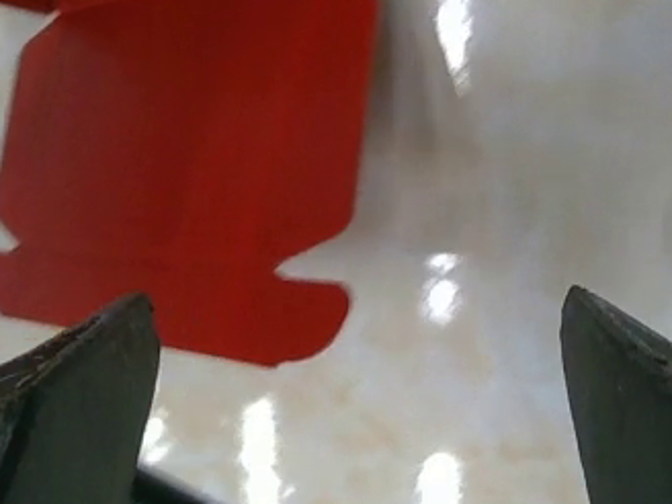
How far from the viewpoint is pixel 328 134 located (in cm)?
19.3

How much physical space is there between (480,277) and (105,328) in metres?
0.11

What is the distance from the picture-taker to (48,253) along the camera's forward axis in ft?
0.83

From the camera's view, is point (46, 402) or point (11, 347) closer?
point (46, 402)

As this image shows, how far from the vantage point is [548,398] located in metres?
0.20

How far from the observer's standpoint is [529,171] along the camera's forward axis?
0.19 metres

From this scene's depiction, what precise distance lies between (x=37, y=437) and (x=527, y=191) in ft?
0.43

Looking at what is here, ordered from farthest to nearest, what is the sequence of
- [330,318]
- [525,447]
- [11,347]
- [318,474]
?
[11,347]
[318,474]
[525,447]
[330,318]

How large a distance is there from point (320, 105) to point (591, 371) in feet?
0.32

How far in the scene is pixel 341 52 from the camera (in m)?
0.19

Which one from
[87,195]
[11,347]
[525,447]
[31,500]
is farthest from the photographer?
[11,347]

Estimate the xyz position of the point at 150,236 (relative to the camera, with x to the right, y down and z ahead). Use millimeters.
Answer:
(-51, -5, 226)

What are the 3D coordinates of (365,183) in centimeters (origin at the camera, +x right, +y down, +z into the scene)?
(0.8, -1.9, 22.2)

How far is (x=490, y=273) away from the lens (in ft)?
0.67

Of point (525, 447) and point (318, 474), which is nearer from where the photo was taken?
point (525, 447)

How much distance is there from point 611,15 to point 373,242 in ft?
0.29

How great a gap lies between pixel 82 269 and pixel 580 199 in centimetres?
14.5

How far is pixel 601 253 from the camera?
0.18 m

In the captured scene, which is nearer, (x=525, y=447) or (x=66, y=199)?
(x=525, y=447)

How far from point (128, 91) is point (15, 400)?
162 millimetres

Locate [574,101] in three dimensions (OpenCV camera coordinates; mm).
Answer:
(54, -34, 178)

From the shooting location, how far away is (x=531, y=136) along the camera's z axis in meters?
0.19

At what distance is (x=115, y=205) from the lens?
23.7cm
